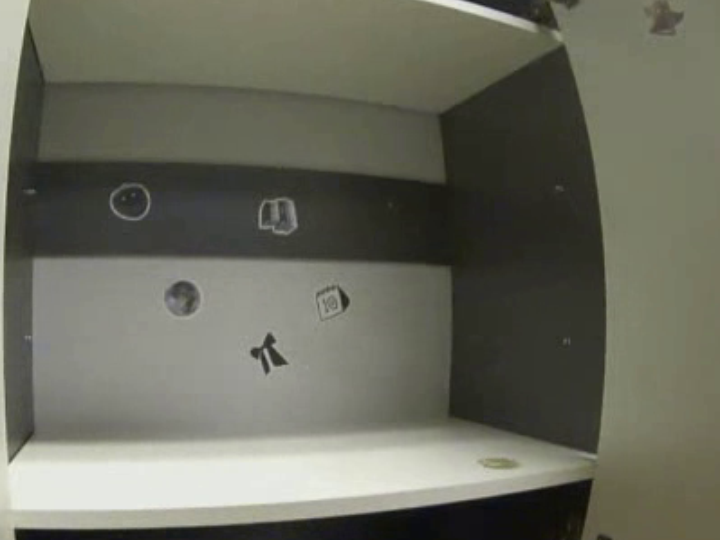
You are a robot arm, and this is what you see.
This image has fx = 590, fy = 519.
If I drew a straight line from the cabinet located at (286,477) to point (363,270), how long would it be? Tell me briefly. Estimated: 13.2 inches.
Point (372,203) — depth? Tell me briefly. 27.2 inches or so.
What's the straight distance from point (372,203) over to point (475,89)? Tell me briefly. My estimate is 8.3 inches.
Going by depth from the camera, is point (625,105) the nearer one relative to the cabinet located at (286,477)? nope
